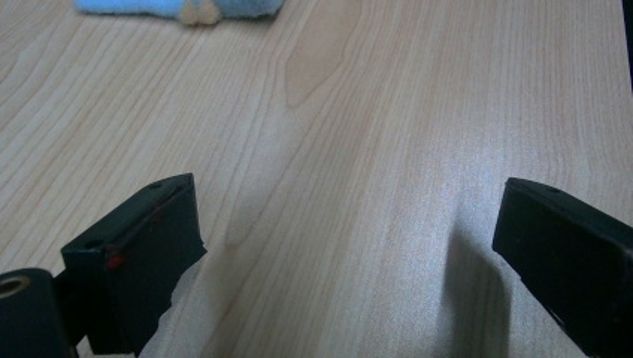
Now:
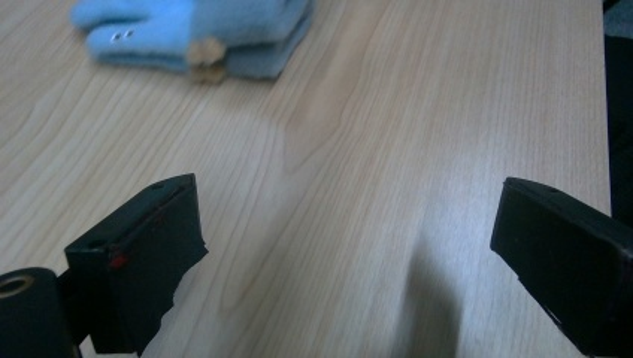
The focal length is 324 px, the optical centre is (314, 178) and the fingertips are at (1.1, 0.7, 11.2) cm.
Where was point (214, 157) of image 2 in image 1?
[212, 96]
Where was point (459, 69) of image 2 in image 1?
[465, 1]
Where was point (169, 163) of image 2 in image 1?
[164, 105]
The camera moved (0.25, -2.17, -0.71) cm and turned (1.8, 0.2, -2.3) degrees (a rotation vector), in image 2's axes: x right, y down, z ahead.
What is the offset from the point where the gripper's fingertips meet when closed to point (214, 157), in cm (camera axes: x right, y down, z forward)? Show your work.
In image 1: (212, 96)
Lens distortion: small
Corrected for the turn = (212, 96) rotated by (-1.8, -0.2, 2.3) degrees = (215, 103)
Shift in y = 103 - 157 = -54 px
Pixels from centre = 103 - 178 = -75 px
Depth = (focal length · move down - pixels from centre · move ahead) / shift = (324 · (-2.17) - (-75) · (-0.71)) / (-54) = (-703.08 - 53.25) / (-54) = -756.33 / (-54) = 14.0 cm
Right of the camera = (x - centre x) · depth / focal length = (214 - 314) · 14.0 / 324 = -4.3 cm
Down from the camera = (y - centre y) · depth / focal length = (157 - 178) · 14.0 / 324 = -0.9 cm
Offset = (right, down, depth) - fingertips = (-4.3, -0.9, 14.0) - (1.1, 0.7, 11.2) = (-5.4, -1.6, 2.8) cm
Between the fingers? no
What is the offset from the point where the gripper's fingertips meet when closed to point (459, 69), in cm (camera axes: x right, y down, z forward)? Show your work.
In image 1: (465, 1)
Lens distortion: small
Corrected for the turn = (465, 1) rotated by (-1.8, -0.2, 2.3) degrees = (468, 20)
Shift in y = 20 - 69 = -49 px
Pixels from centre = 20 - 178 = -158 px
Depth = (focal length · move down - pixels from centre · move ahead) / shift = (324 · (-2.17) - (-158) · (-0.71)) / (-49) = (-703.08 - 112.18) / (-49) = -815.26 / (-49) = 16.6 cm
Right of the camera = (x - centre x) · depth / focal length = (459 - 314) · 16.6 / 324 = 7.4 cm
Down from the camera = (y - centre y) · depth / focal length = (69 - 178) · 16.6 / 324 = -5.6 cm
Offset = (right, down, depth) - fingertips = (7.4, -5.6, 16.6) - (1.1, 0.7, 11.2) = (6.3, -6.3, 5.4) cm
Between the fingers? no
